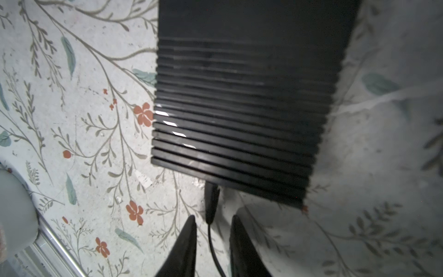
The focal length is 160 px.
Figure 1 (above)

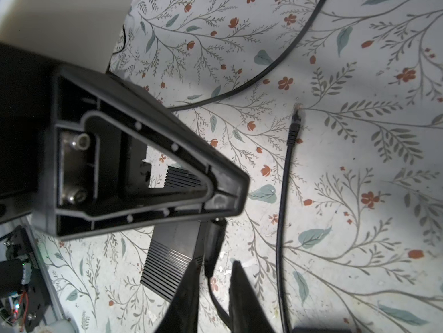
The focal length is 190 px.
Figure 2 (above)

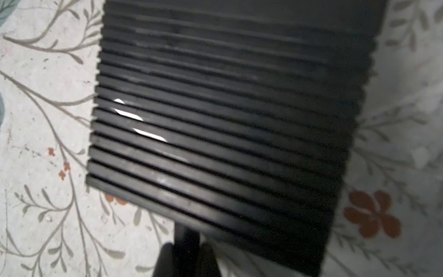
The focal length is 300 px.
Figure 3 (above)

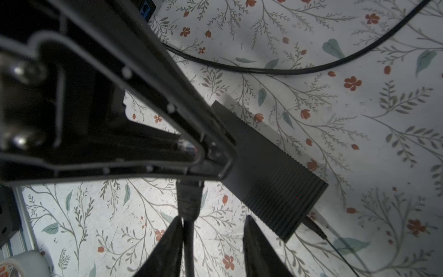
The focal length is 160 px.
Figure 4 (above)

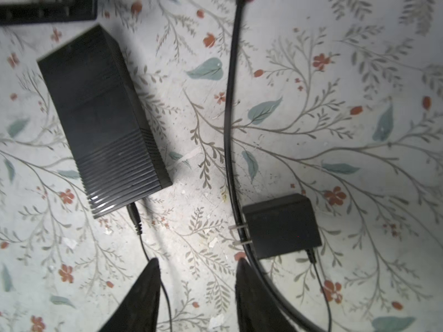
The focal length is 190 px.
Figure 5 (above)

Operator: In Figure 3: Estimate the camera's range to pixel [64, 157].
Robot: about 12.2 cm
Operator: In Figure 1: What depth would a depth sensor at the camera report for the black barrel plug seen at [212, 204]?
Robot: about 9.1 cm
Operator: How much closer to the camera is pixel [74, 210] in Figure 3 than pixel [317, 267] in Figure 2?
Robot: 6.1 cm
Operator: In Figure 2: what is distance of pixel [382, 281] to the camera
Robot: about 16.8 cm
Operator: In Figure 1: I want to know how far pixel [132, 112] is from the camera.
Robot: about 10.4 cm
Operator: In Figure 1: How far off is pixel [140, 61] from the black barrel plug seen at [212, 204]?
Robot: about 9.1 cm
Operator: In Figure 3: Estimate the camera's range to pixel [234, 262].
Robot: about 11.0 cm
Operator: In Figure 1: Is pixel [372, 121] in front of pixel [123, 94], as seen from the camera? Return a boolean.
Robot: true
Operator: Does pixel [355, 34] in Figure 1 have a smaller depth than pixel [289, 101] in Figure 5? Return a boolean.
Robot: true
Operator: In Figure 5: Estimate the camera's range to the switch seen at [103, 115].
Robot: about 14.4 cm
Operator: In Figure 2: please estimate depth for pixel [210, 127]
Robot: about 26.4 cm
